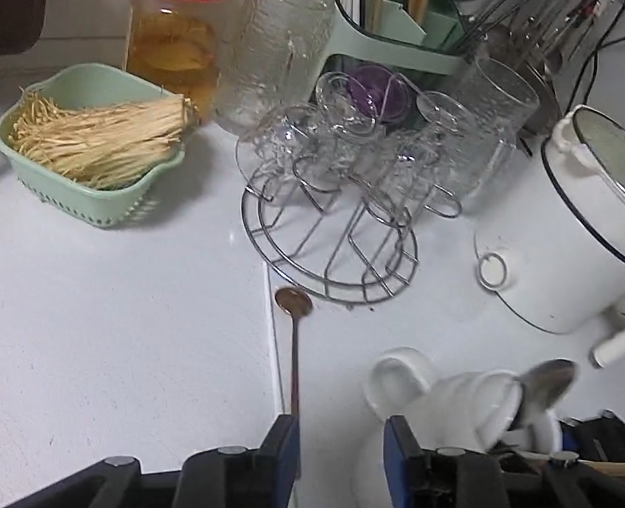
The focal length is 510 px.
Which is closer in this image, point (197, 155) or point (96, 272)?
point (96, 272)

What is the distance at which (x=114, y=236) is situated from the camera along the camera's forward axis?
0.377m

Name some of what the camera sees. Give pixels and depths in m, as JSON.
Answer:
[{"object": "desk", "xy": [35, 345], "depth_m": 0.302}]

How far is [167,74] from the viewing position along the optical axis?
0.408 meters

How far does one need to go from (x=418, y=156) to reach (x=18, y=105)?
1.080 ft

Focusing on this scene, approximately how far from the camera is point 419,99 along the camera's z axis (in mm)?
409

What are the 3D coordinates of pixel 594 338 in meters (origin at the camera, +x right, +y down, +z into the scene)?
(0.319, 0.089, 0.518)

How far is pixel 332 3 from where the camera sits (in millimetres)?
429

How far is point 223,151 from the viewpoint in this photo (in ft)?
1.578

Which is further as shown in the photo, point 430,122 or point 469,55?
point 469,55

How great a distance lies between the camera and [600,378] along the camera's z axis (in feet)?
1.590

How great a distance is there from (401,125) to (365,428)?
0.773ft

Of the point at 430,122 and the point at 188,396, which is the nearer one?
the point at 188,396

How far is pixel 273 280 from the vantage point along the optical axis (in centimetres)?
40.7

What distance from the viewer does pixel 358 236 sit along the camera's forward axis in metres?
0.471

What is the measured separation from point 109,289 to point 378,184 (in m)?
0.245

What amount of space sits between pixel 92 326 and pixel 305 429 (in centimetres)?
16.1

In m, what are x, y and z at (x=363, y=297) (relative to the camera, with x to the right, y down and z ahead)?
(0.042, 0.035, 0.424)
